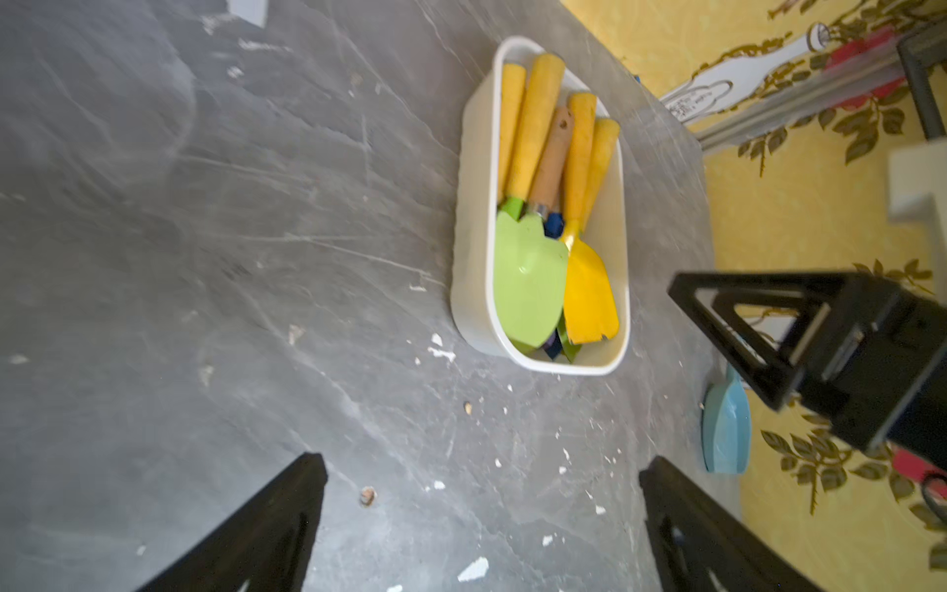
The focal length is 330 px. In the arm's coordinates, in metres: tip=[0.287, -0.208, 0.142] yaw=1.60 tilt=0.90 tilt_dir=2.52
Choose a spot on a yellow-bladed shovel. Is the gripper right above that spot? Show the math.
Yellow-bladed shovel: pixel (589, 302)
Spot straight below the gripper: (338, 414)
Gap right in the image ≈ 0.193 m
Gap up in the image ≈ 0.077 m
Image right, in the arm's axes = (cos(yaw), sin(yaw)) = (cos(1.60), sin(1.60)) = (-0.029, 1.000)
Image up, in the arm's axes = (-sin(yaw), cos(yaw)) = (-1.000, -0.029)
Move = gap right * image right + gap up * image up = 0.193 * (-0.029, 1.000) + 0.077 * (-1.000, -0.029) = (-0.083, 0.191) m
Goal = tip + move = (0.287, -0.208) + (-0.083, 0.191) = (0.204, -0.017) m
Distance to move = sqrt((-0.083)^2 + 0.191^2) = 0.208 m
Lined up (within 0.02 m)? 0.208 >= 0.02, so no
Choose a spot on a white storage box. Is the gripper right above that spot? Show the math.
White storage box: pixel (463, 205)
Spot straight below the gripper: (338, 414)
Gap right in the image ≈ 0.077 m
Gap up in the image ≈ 0.142 m
Image right, in the arm's axes = (cos(yaw), sin(yaw)) = (cos(1.60), sin(1.60)) = (-0.029, 1.000)
Image up, in the arm's axes = (-sin(yaw), cos(yaw)) = (-1.000, -0.029)
Move = gap right * image right + gap up * image up = 0.077 * (-0.029, 1.000) + 0.142 * (-1.000, -0.029) = (-0.144, 0.073) m
Goal = tip + move = (0.287, -0.208) + (-0.144, 0.073) = (0.143, -0.135) m
Distance to move = sqrt((-0.144)^2 + 0.073^2) = 0.161 m
Lined up (within 0.02 m)? 0.161 >= 0.02, so no
